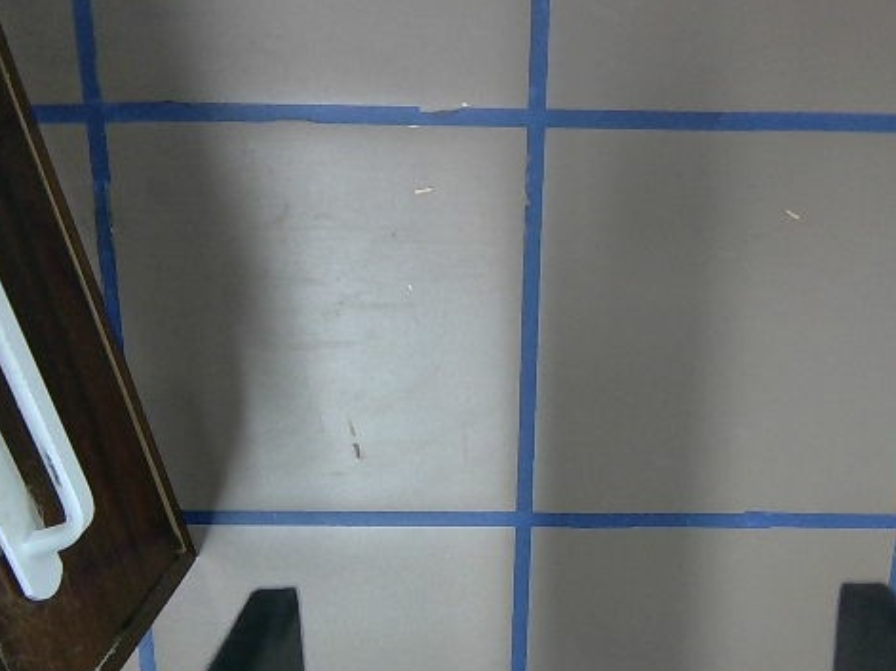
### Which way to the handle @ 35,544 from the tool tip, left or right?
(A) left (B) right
(A) left

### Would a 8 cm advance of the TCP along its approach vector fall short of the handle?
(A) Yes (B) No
(A) Yes

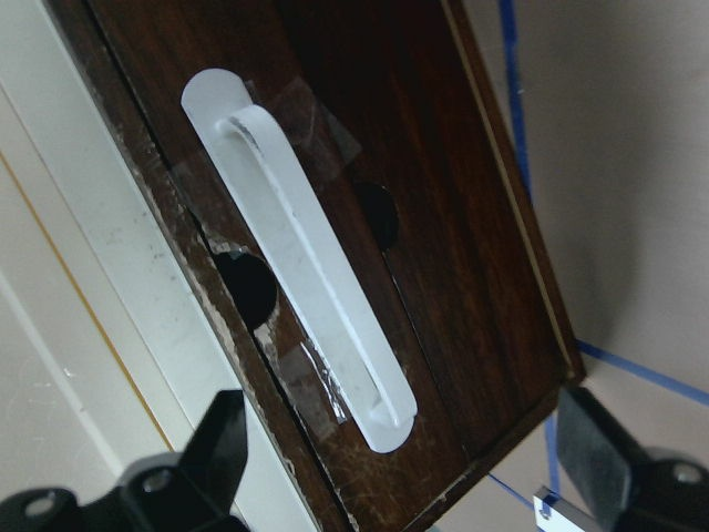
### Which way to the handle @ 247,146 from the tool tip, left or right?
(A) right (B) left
(B) left

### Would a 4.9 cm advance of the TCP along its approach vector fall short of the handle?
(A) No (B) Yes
(B) Yes

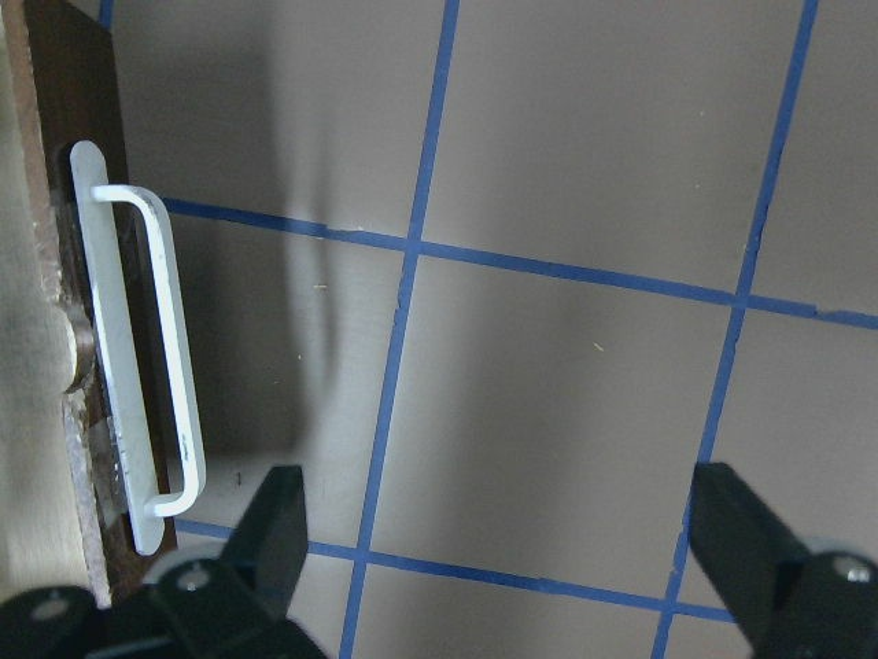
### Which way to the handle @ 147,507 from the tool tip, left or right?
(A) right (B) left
(B) left

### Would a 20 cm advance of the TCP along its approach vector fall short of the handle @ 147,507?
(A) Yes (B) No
(B) No

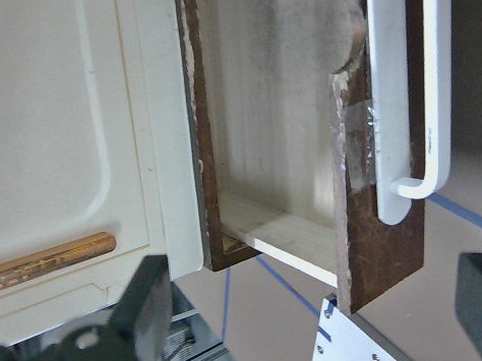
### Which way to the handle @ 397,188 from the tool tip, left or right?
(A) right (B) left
(A) right

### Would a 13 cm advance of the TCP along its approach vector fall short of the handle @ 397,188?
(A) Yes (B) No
(B) No

